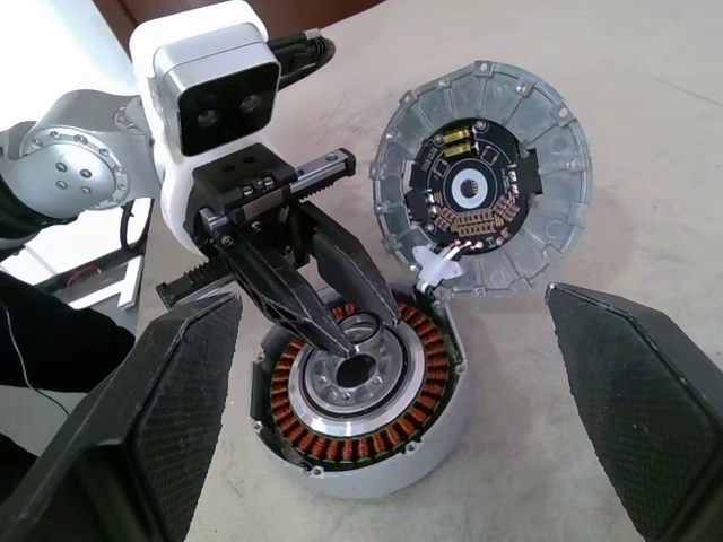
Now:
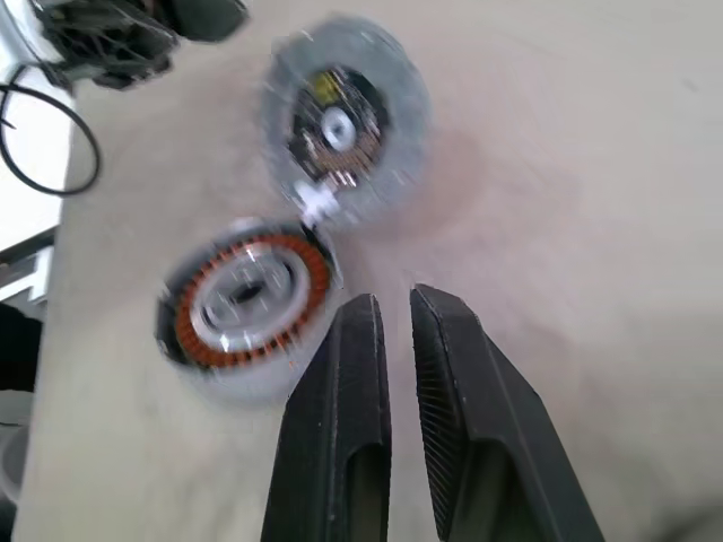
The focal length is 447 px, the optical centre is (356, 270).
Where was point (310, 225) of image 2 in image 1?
[423, 288]
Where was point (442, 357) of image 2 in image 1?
on the gripper
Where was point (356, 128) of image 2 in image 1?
[491, 186]
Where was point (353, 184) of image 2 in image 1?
[480, 247]
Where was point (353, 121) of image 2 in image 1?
[487, 179]
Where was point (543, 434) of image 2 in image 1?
on the gripper
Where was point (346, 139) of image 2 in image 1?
[477, 199]
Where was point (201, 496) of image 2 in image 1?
out of view
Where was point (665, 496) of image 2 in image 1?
out of view
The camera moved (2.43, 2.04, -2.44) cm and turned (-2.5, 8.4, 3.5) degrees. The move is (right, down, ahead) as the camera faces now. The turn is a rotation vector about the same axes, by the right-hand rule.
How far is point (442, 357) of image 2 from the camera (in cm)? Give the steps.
Same point in image 1: it moves with the camera, so can't triangulate
Depth ≈ 7.0 cm
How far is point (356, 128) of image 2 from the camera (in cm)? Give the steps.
Same point in image 1: (491, 186)
Lens distortion: small
Corrected for the turn = (491, 186) rotated by (2.5, -8.4, -3.5) degrees = (417, 163)
Parallax in x = 417 − 356 = 61 px
Pixels from centre = 417 − 356 = 61 px
Depth = (focal length × move right − pixels from centre × move ahead) / parallax = (447 × 2.43 − 61 × (-2.44)) / 61 = (1086.21 − (-148.84)) / 61 = 1235.05 / 61 = 20.2 cm
